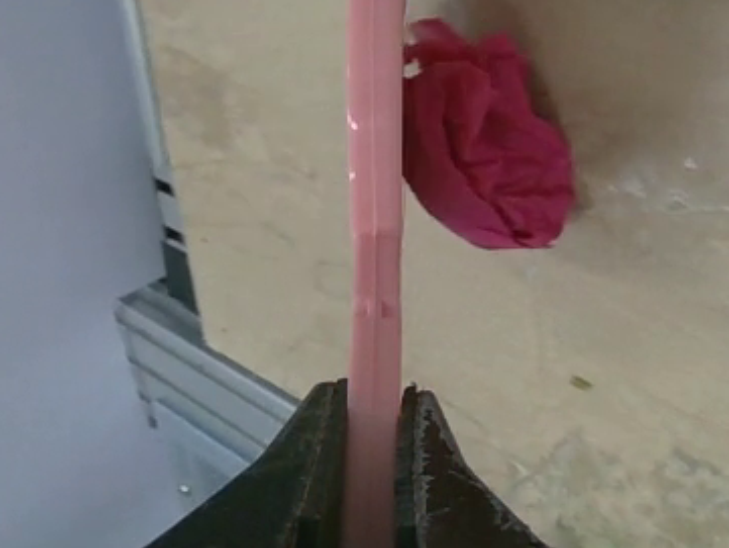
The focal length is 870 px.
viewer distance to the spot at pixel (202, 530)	3.4 inches.
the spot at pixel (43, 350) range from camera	19.0 inches.
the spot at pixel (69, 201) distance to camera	18.0 inches.
